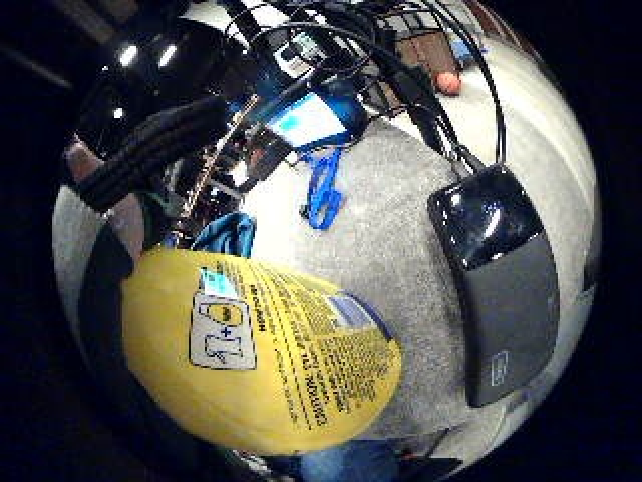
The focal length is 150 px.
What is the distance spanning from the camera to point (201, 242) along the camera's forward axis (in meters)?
0.248

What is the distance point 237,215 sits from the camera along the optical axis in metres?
0.290
